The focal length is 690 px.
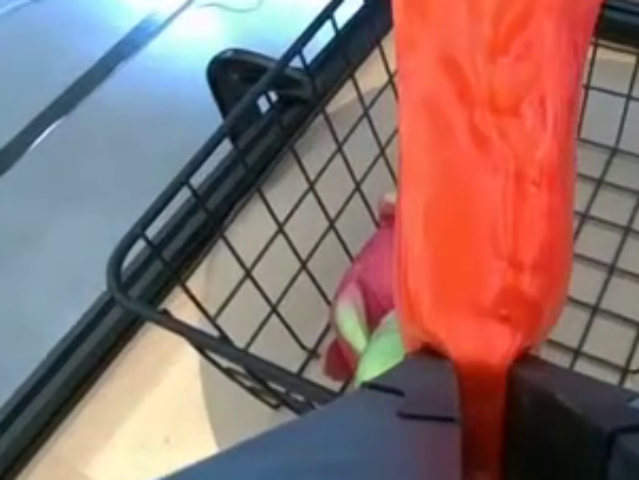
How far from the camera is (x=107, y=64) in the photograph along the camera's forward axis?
1972 millimetres

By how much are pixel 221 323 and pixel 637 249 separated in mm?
239

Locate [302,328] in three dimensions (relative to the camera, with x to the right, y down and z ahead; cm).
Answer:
(-0.8, 4.9, 38.5)

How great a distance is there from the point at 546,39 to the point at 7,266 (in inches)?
64.50

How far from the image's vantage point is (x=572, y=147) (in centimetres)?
10.0

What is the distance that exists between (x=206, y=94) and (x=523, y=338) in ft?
5.894

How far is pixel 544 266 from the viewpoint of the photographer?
98mm

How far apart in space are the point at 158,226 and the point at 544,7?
14.96 inches

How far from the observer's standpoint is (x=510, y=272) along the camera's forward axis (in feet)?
0.319

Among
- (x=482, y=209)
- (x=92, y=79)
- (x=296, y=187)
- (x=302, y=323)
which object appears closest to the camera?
(x=482, y=209)

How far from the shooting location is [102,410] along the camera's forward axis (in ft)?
1.242

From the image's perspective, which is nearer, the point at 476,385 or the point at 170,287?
the point at 476,385

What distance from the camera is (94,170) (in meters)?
1.718

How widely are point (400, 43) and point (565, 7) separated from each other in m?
0.024

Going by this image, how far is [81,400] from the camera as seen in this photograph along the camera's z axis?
385mm

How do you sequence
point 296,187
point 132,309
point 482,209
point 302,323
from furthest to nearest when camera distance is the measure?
point 296,187 > point 302,323 > point 132,309 > point 482,209

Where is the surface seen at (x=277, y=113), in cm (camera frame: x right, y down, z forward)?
(-2.5, -8.1, 45.6)

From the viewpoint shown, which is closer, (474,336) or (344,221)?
(474,336)

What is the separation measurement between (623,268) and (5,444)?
0.334 meters

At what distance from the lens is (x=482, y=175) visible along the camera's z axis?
9.6cm

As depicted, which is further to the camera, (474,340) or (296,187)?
(296,187)

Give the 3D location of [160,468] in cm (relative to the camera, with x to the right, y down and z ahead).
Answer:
(-7.8, 11.4, 35.2)

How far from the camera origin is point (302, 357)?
37.3 cm
